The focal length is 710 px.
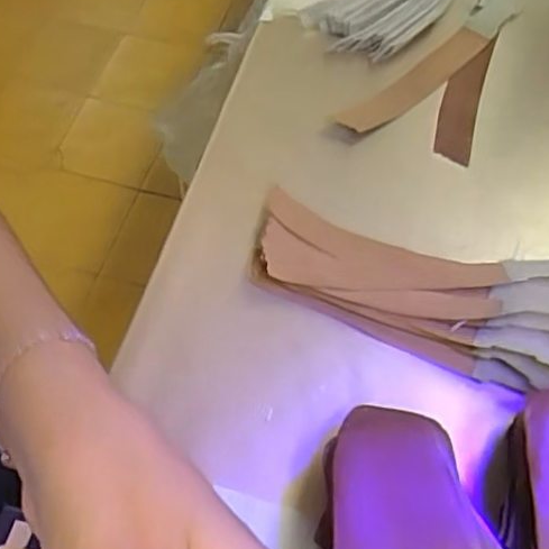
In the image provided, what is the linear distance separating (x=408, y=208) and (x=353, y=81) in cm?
11.6

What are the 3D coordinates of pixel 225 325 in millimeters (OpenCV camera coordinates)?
(-29, 30, 413)

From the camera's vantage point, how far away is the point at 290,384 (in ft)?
1.290

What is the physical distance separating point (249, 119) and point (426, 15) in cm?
15.7

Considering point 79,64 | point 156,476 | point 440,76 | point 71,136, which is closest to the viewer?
point 156,476

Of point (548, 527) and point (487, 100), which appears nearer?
point (548, 527)

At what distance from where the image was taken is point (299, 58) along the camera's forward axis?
1.714ft

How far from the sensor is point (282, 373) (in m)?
0.396

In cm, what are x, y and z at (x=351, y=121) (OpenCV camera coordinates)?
(5.3, -10.4, 48.7)

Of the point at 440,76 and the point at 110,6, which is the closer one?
the point at 440,76

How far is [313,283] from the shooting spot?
16.21 inches

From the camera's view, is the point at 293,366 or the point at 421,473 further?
the point at 293,366

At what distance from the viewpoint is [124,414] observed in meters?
0.213

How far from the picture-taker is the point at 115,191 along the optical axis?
1.377m

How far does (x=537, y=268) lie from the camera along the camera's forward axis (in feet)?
1.376

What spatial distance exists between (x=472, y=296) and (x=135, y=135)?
1062 millimetres

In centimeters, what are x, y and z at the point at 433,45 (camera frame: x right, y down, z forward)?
(11.5, -16.5, 51.8)

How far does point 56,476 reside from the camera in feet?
0.627

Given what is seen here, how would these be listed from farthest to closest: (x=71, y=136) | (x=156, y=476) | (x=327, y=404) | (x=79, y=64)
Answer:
(x=79, y=64), (x=71, y=136), (x=327, y=404), (x=156, y=476)

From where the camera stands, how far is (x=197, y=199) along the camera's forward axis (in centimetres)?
45.1

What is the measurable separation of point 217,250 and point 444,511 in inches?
8.15

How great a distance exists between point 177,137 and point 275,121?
216mm

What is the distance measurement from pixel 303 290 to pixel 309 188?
0.083 m
